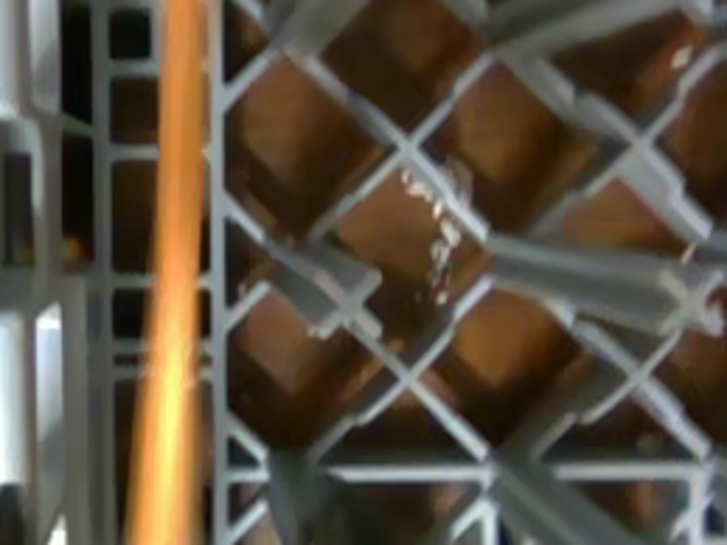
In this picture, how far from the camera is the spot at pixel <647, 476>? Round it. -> Around 24 cm.
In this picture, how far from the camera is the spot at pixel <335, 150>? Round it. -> Around 23 cm.
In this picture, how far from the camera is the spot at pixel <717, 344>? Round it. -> Around 26 cm.
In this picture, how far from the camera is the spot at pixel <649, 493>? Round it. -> Around 25 cm.
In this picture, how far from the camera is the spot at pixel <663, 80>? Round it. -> Around 24 cm.
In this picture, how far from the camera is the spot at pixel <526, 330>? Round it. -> Around 25 cm.
